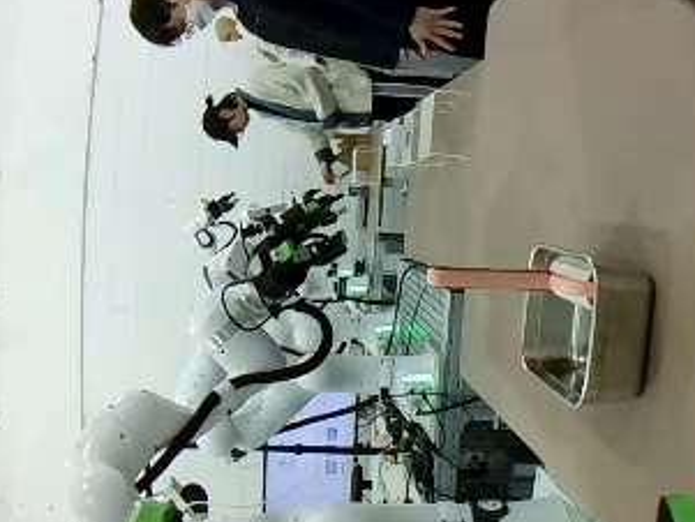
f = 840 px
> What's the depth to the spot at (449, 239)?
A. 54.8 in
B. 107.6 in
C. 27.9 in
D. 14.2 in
B
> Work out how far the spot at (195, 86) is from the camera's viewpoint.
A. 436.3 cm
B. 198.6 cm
A
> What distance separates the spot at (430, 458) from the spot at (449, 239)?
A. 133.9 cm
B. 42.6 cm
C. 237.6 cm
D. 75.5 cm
D
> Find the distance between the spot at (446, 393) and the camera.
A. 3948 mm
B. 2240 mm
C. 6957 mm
B
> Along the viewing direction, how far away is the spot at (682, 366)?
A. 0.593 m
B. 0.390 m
A
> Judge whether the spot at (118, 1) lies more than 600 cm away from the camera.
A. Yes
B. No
B
